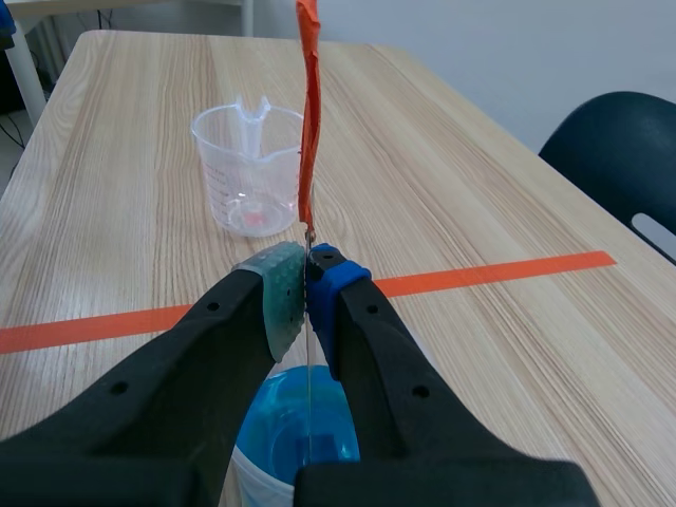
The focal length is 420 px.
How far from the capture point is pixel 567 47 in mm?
827

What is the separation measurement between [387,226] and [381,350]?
0.323m

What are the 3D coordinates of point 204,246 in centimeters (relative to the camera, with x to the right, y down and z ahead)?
(-11.6, -0.4, 34.3)

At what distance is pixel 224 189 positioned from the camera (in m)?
0.311

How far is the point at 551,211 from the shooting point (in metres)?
0.454

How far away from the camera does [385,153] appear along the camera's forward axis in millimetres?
504

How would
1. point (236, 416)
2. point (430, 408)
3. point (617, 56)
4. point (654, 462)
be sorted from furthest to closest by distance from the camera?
point (617, 56) > point (654, 462) > point (236, 416) > point (430, 408)

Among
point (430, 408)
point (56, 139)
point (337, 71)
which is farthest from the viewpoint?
point (337, 71)

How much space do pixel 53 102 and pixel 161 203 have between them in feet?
0.844

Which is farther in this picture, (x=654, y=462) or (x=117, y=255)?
(x=117, y=255)

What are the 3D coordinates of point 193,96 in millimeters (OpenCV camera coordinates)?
(-204, -209, 554)

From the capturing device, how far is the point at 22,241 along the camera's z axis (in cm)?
32.1

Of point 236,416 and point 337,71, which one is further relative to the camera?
point 337,71

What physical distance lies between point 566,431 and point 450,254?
168mm

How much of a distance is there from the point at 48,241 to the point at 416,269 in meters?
0.300

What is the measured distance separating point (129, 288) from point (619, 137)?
0.638 m

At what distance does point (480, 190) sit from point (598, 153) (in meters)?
0.259

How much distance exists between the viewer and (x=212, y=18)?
49.27 inches

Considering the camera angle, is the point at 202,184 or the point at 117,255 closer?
the point at 117,255

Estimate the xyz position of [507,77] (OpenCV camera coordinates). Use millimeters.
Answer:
(365, -390, 920)

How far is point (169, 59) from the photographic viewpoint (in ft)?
2.117

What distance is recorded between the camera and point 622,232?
44.2 cm

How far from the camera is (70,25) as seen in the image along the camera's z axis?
1631mm
